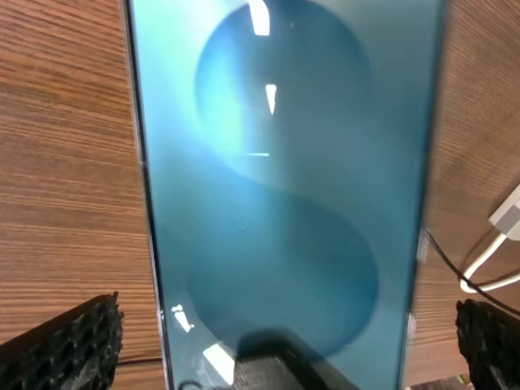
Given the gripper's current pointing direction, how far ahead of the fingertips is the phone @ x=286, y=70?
1.1 centimeters
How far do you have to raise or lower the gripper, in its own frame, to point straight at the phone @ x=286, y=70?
6.0 centimeters up
